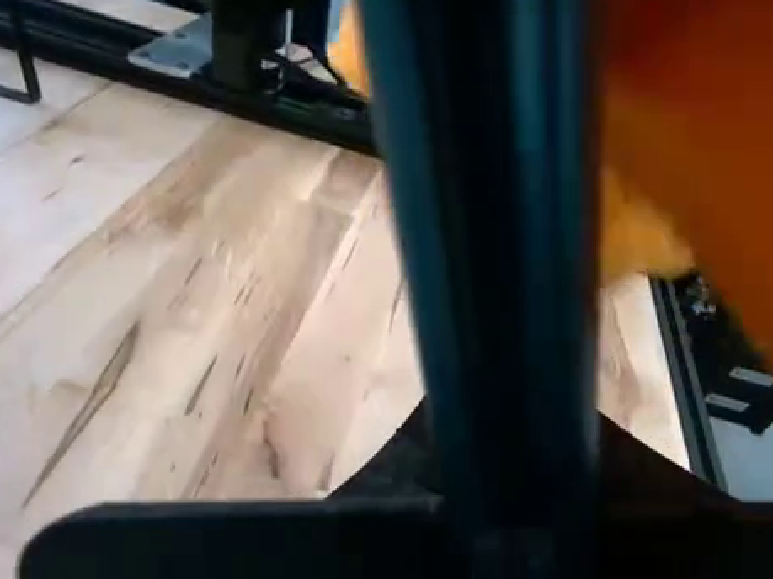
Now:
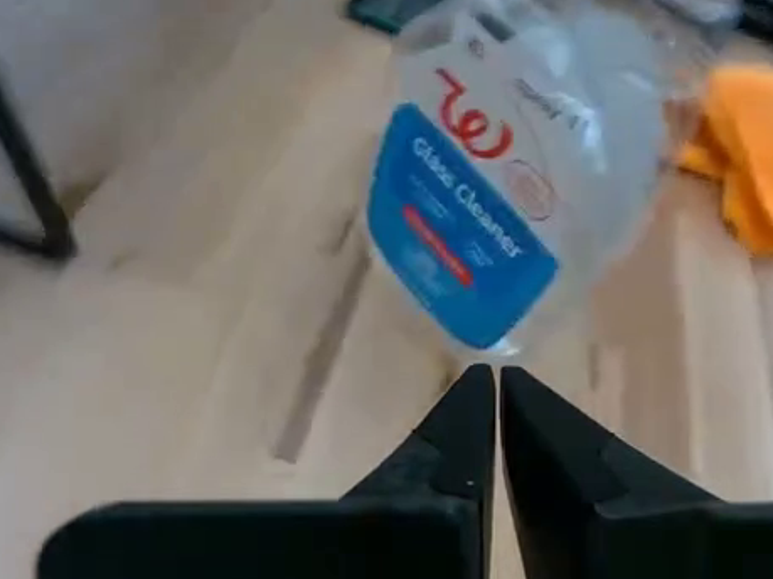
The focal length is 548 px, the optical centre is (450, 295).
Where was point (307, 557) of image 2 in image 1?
on the gripper
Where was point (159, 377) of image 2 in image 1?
out of view
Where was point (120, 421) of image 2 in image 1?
out of view
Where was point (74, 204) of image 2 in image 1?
out of view
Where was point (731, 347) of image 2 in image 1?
out of view
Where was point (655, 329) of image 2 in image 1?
out of view
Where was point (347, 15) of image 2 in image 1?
out of view
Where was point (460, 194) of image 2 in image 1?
out of view
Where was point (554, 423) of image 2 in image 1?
on the gripper
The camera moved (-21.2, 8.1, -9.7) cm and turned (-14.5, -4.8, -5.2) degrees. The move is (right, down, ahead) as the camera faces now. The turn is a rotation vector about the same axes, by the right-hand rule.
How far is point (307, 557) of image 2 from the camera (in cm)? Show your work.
Match in image 1: it moves with the camera, so can't triangulate
Estimated depth ≈ 3.4 cm
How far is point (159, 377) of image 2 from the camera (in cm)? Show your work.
Match in image 1: out of view, so can't triangulate
Estimated depth ≈ 21.9 cm
